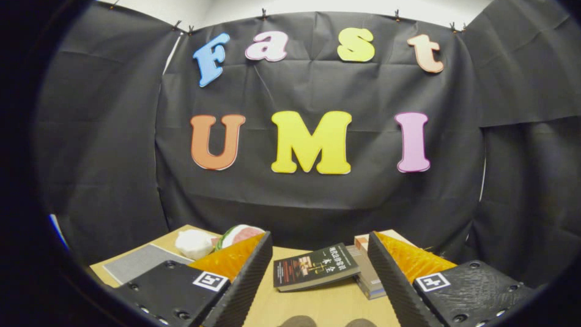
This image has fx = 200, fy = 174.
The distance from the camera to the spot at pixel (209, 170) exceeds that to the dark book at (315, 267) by 439 mm.
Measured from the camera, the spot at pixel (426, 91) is 723 mm away.
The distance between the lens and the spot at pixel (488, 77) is 492 mm.
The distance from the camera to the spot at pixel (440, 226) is 729 mm.
